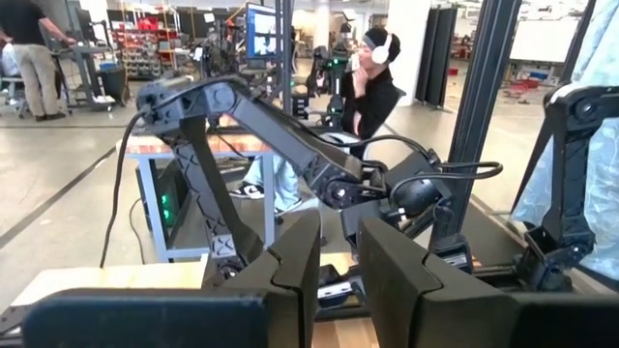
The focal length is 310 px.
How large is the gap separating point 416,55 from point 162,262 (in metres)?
4.872

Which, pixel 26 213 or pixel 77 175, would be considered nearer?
pixel 26 213

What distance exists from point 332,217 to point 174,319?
2.396 meters

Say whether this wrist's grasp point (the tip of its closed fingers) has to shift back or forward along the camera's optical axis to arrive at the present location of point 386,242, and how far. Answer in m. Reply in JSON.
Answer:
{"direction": "back", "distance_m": 0.029}

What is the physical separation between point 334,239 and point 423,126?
319.3cm

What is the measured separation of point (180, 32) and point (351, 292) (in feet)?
19.661

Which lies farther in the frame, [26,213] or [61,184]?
[61,184]

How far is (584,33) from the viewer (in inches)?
73.37

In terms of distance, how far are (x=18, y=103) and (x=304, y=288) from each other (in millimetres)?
5822

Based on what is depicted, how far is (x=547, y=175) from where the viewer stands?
204.7 centimetres

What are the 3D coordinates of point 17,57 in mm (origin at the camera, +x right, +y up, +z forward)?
(-3608, 1464, 3818)

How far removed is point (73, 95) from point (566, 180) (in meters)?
6.150

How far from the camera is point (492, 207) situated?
2.694 meters

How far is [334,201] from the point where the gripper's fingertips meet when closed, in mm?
281

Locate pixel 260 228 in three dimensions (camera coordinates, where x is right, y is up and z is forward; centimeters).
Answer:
(-30.8, -31.6, 190.4)

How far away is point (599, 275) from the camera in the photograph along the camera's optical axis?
5.941 ft

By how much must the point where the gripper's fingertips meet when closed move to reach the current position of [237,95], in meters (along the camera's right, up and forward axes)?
(-0.100, 0.118, 0.271)

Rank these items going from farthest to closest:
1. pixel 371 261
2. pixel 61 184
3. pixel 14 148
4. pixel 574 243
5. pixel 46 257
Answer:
pixel 14 148 > pixel 61 184 > pixel 46 257 > pixel 574 243 > pixel 371 261

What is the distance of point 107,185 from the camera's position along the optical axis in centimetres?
277.2

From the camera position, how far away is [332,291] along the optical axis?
36.8 cm

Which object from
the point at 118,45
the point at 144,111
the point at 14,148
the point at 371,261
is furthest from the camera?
the point at 118,45

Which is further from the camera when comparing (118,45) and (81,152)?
(118,45)

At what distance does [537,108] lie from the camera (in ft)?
18.891

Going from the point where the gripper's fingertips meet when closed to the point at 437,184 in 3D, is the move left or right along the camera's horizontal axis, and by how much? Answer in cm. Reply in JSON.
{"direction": "right", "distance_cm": 14.1}

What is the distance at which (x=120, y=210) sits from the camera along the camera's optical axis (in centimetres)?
241.4

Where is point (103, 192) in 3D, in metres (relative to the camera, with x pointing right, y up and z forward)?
(-1.774, -0.139, 2.643)

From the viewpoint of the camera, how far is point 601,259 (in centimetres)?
178.8
